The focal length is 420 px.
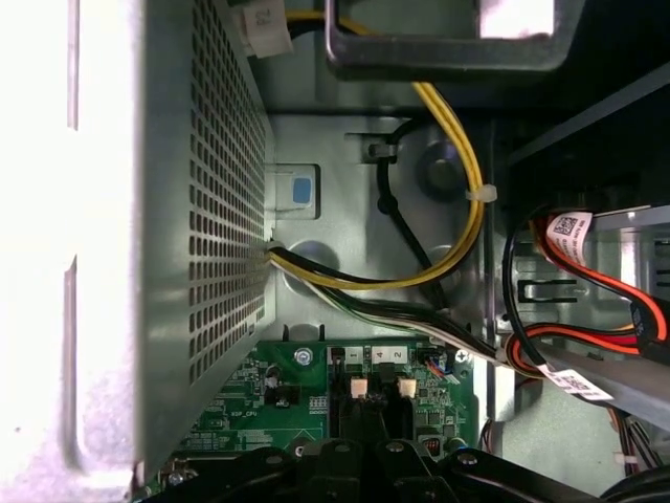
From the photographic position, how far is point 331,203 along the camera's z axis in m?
0.20

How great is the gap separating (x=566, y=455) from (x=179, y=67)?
0.24 meters

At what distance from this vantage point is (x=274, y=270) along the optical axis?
19.5 centimetres

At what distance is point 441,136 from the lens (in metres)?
0.20

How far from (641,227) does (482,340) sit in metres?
0.09

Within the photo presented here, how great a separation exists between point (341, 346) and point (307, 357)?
0.02 m

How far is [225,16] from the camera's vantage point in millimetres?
91

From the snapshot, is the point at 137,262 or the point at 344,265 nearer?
the point at 137,262

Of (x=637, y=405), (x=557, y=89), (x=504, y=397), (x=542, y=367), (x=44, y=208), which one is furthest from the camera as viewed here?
(x=504, y=397)

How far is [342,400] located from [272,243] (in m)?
0.07

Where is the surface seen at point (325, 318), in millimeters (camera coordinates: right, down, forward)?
(-4, 29, 199)

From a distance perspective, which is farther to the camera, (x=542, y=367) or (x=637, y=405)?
(x=542, y=367)

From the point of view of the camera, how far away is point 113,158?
47 mm

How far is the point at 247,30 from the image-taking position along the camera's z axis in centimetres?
10.9

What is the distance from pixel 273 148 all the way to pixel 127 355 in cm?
15.9

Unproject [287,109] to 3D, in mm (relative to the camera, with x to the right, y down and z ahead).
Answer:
(-22, -70, 197)

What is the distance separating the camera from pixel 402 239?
0.661 feet

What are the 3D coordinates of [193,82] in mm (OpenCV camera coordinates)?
(-23, -29, 67)

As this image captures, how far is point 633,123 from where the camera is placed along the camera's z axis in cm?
11.8

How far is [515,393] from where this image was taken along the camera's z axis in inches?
8.16

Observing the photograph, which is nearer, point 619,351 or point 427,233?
point 619,351

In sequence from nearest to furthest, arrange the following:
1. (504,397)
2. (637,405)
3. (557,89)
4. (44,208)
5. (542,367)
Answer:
1. (44,208)
2. (637,405)
3. (542,367)
4. (557,89)
5. (504,397)

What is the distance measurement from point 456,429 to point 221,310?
14.6 centimetres
